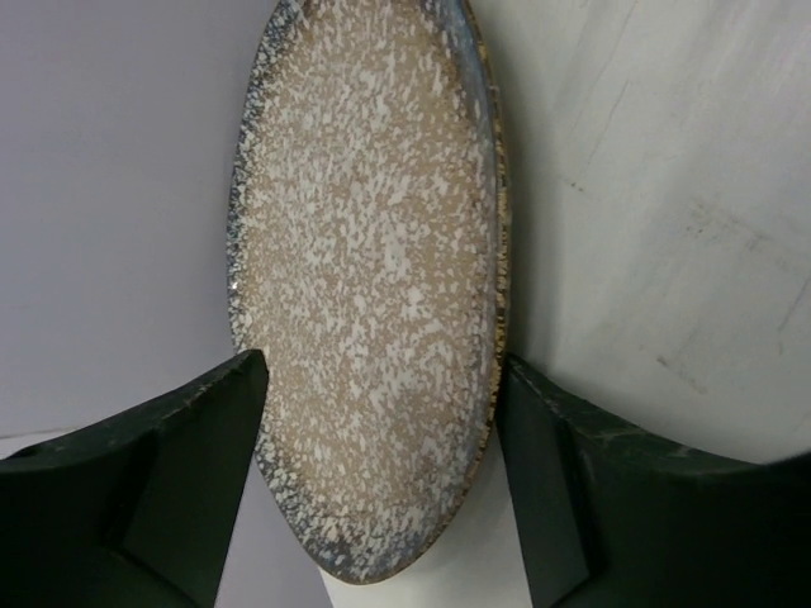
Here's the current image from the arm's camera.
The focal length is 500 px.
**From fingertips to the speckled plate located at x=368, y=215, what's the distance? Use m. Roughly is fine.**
around 0.06 m

